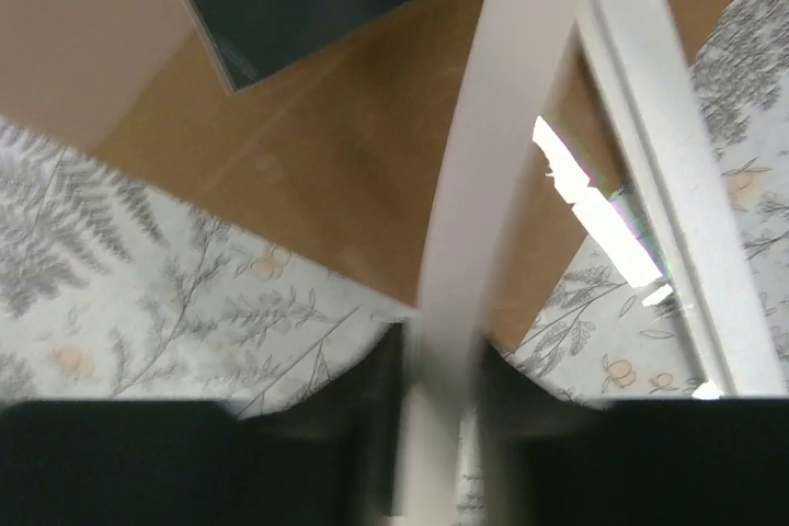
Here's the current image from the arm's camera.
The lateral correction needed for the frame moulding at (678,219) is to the right.
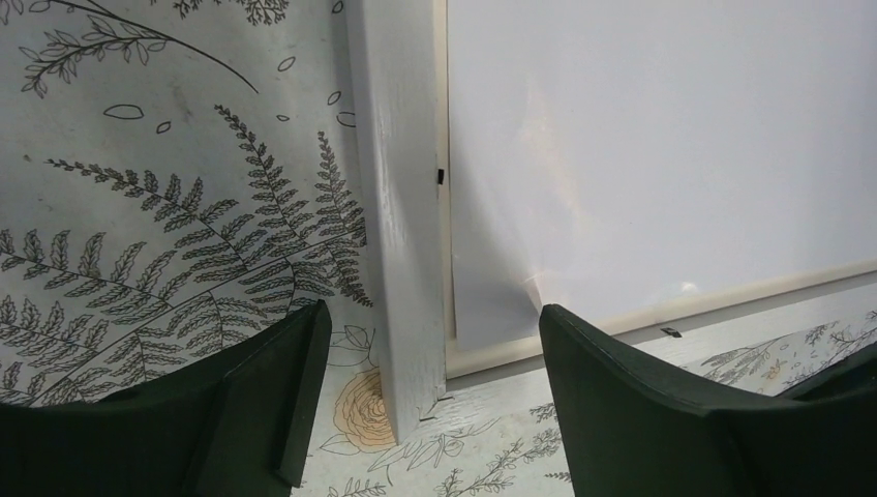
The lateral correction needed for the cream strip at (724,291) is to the right.
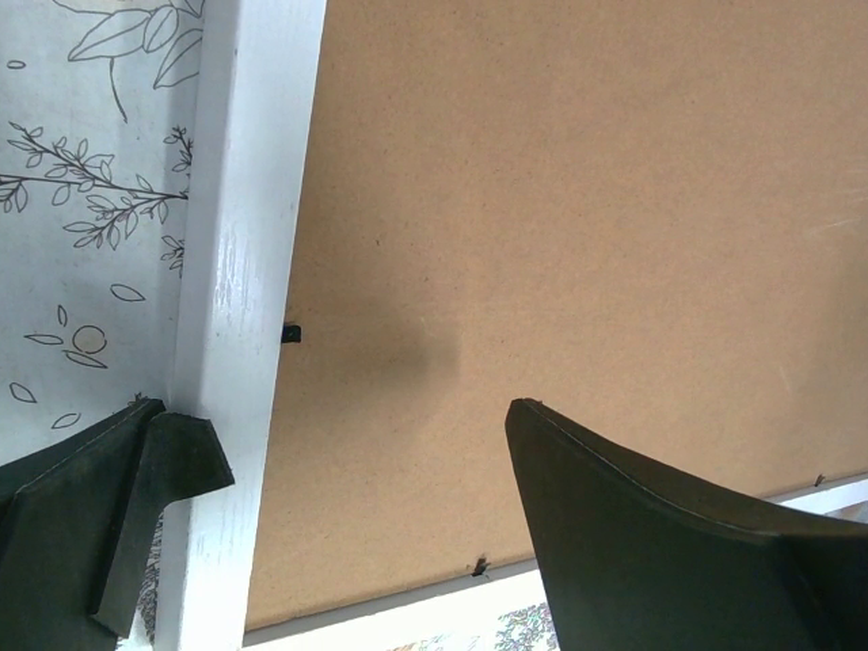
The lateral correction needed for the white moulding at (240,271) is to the left.
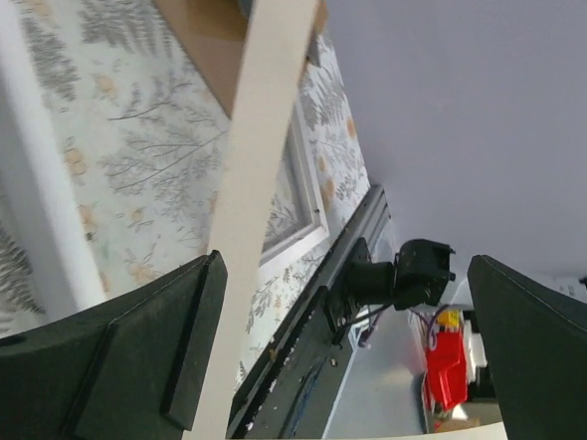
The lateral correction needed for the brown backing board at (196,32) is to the left.
